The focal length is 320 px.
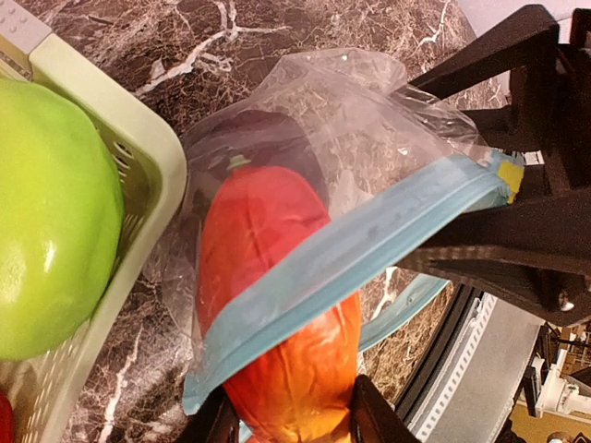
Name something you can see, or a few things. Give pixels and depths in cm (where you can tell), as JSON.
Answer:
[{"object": "clear zip-top bag", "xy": [369, 120]}, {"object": "orange-red toy fruit", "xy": [251, 231], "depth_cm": 7.1}]

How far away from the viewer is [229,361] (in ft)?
0.222

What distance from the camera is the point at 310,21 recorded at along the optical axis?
0.690 ft

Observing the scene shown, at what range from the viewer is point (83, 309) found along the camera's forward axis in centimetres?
6.5

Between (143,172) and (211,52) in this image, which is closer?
(143,172)

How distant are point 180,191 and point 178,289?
93 mm

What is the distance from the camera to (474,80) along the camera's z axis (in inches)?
3.59

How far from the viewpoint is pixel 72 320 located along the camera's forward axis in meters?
0.062

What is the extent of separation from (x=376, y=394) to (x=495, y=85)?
1.735ft

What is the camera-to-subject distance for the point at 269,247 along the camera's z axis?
0.069 meters

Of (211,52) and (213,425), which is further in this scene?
(211,52)

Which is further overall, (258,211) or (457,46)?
(457,46)

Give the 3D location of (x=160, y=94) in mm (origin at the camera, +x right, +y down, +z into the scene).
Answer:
(-71, -72, 158)

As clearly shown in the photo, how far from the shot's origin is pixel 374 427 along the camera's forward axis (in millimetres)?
64

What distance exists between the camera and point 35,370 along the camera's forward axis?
0.120 meters

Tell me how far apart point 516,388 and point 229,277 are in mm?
794

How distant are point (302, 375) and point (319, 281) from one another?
0.027 meters

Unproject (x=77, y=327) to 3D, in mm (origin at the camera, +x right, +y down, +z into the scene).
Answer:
(-55, 27, 67)
